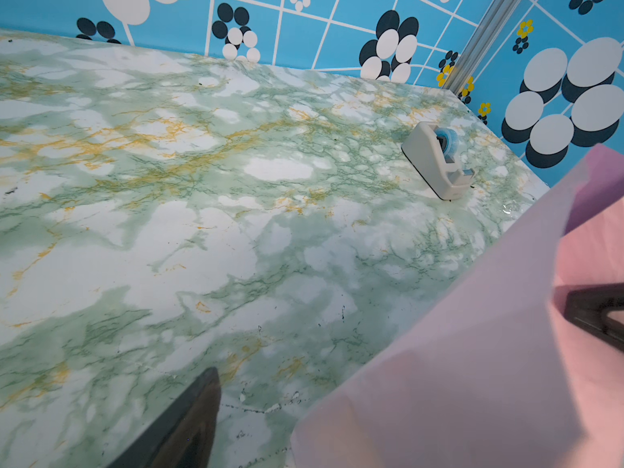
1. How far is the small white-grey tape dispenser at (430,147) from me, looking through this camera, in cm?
40.1 cm
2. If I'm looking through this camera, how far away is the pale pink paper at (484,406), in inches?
3.0 in
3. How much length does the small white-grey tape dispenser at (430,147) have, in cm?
11.7 cm
